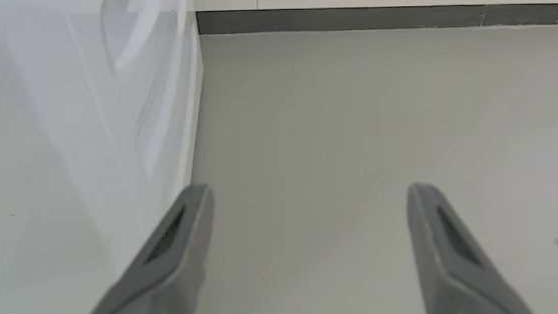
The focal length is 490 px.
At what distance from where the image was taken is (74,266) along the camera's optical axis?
317 mm

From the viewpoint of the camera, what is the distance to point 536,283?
1.729ft

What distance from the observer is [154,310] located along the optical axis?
0.082 meters

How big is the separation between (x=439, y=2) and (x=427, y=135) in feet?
0.879

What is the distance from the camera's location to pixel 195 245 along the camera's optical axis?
98 mm

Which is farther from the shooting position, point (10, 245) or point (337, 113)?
point (337, 113)

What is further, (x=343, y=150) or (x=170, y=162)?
(x=343, y=150)

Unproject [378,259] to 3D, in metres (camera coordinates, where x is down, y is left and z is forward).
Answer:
(0.116, -0.113, 0.553)

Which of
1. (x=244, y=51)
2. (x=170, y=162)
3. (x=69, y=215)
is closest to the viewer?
(x=69, y=215)

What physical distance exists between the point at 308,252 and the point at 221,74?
360 millimetres

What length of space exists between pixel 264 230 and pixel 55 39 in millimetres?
390

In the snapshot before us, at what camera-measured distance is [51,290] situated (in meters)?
0.337

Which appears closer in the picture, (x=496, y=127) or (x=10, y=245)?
(x=10, y=245)

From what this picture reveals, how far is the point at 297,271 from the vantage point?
0.544 metres

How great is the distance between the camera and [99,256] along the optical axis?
310mm

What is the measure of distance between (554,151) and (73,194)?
0.634 meters

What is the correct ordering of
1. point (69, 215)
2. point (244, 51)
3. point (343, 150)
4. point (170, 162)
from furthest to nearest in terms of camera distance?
1. point (244, 51)
2. point (343, 150)
3. point (170, 162)
4. point (69, 215)

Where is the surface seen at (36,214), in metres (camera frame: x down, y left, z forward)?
(0.032, 0.134, 0.276)

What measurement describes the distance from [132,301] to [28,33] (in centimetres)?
16.2

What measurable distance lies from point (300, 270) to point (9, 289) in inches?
11.70

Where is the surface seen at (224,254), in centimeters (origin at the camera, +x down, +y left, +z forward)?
(11.1, 6.3, 56.1)

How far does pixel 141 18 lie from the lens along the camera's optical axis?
1.314ft

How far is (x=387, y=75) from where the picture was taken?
2.571 feet
